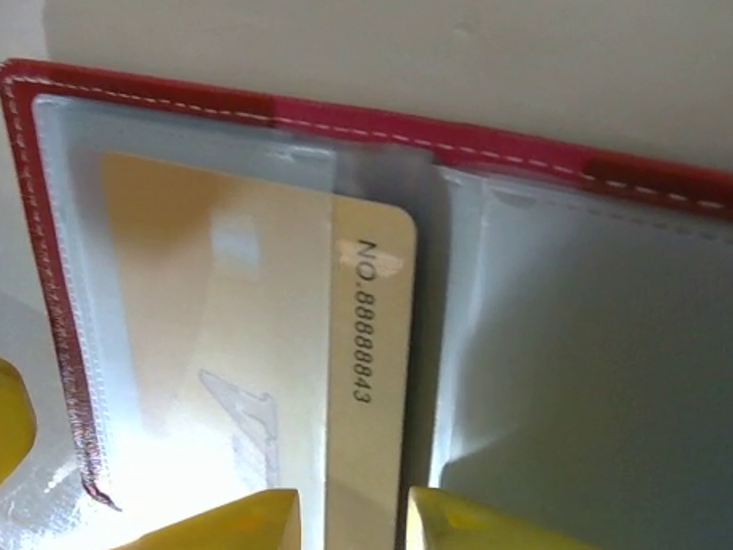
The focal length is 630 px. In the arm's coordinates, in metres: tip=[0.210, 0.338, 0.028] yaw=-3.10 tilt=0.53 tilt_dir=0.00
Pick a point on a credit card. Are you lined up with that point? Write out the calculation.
Credit card: at (373, 442)
Where the gripper would land: (378, 489)
Gap right in the image ~ -0.001 m
Gap up in the image ~ 0.009 m
Image right, in the arm's axes = (cos(yaw), sin(yaw)) = (cos(-3.10), sin(-3.10)) = (-0.999, -0.042)
Image up, in the arm's axes = (-sin(yaw), cos(yaw)) = (0.042, -0.999)
Move = gap right * image right + gap up * image up = -0.001 * (-0.999, -0.042) + 0.009 * (0.042, -0.999) = (0.001, -0.009) m
Target = tip + move = (0.210, 0.338) + (0.001, -0.009) = (0.211, 0.329) m
Distance to move = sqrt(0.001**2 + (-0.009)**2) = 0.009 m
Lined up (within 0.02 m)? 0.009 < 0.02, so yes
